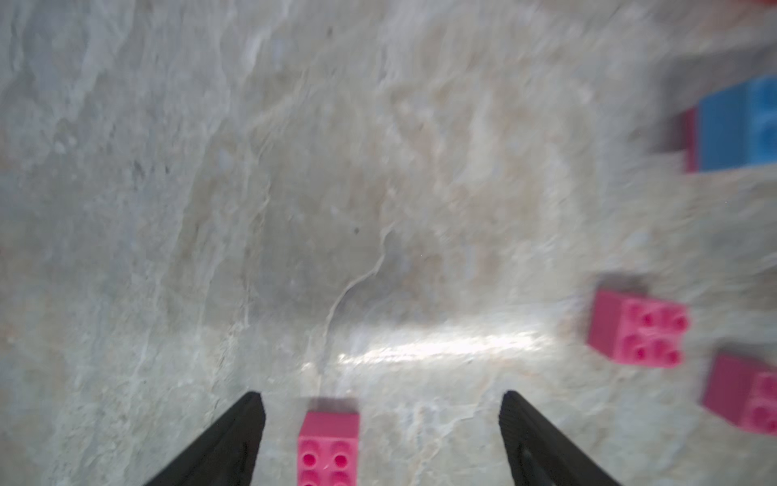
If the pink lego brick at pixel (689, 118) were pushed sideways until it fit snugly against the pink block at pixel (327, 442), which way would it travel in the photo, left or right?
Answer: left
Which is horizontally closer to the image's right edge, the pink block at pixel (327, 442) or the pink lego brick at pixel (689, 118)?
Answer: the pink lego brick
